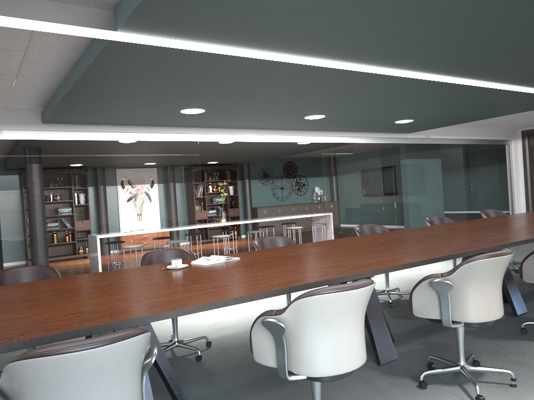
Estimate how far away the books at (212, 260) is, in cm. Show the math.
Opposite edges: (193, 264), (236, 257)
Real span ≈ 29.4 cm
Span in the image = √((236 - 193)² + (264 - 257)²) = 44 px
Focal length ≈ 460 px
Distance = focal length · real span / span in the image = 460 · 29.4 / 44 = 307.4 cm
